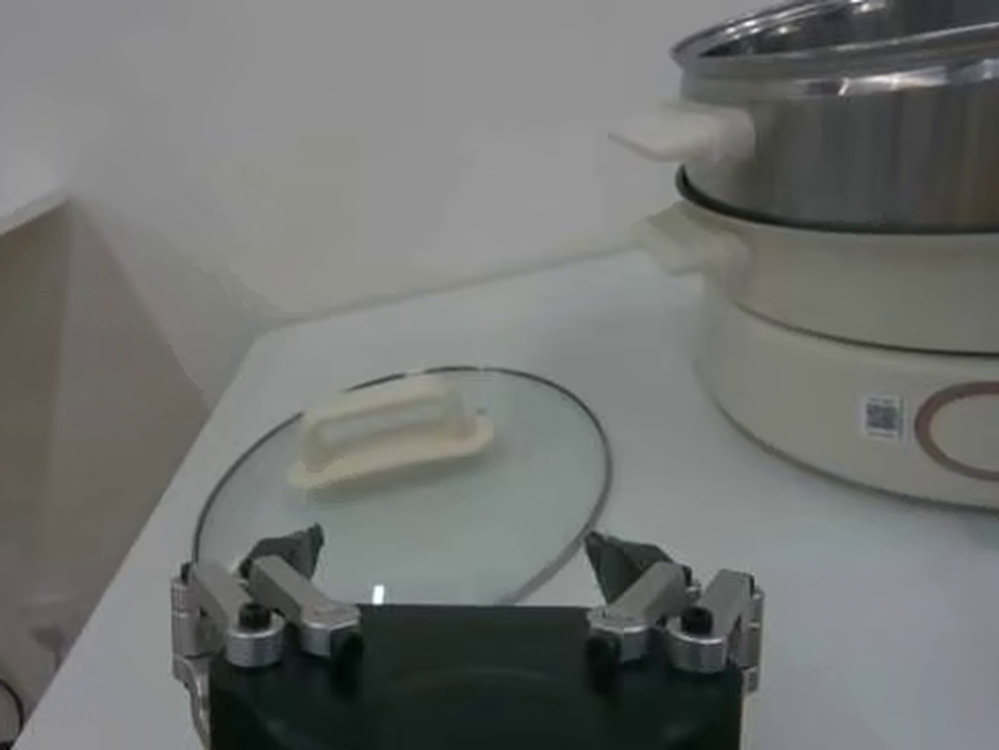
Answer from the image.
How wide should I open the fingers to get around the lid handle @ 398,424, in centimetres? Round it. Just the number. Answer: 6
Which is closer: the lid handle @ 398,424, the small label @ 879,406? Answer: small label
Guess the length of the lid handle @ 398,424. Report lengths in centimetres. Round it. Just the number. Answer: 11
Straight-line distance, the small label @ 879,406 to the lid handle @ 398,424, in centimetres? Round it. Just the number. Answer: 26
